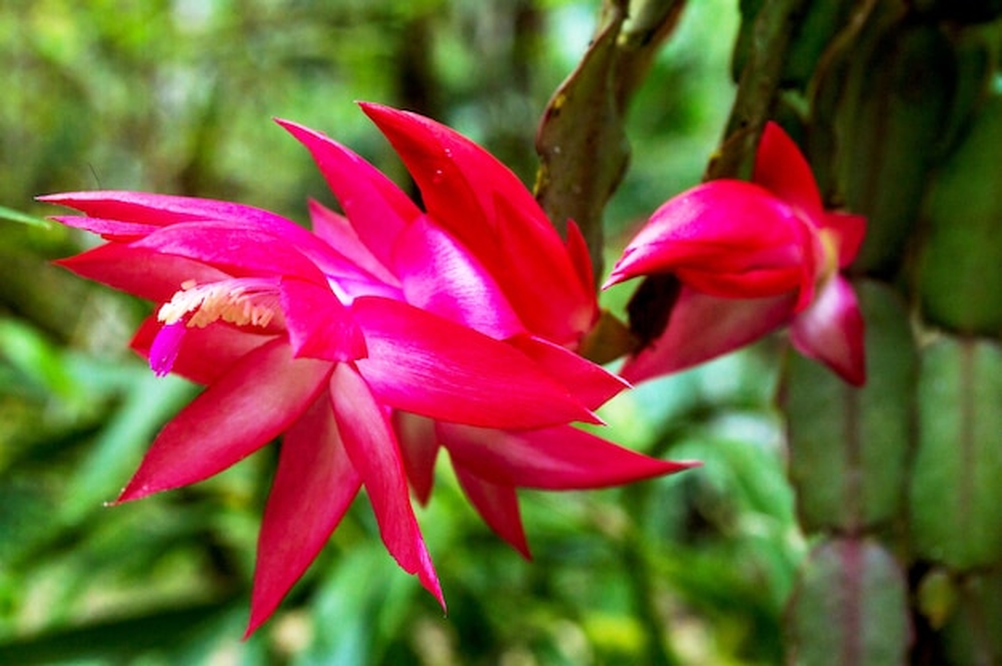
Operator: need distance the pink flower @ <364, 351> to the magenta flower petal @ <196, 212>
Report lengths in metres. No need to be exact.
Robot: Approximately 0.02 metres.
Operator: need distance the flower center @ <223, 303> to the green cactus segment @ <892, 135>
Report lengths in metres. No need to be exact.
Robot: Approximately 0.10 metres.
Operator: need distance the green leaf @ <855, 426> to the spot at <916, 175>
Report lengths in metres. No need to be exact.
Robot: Approximately 0.04 metres.
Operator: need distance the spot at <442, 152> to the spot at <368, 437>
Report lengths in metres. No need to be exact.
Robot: Approximately 0.03 metres.
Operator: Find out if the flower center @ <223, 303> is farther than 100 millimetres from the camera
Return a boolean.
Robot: true
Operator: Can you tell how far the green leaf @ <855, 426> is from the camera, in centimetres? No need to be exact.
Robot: Approximately 20 centimetres.
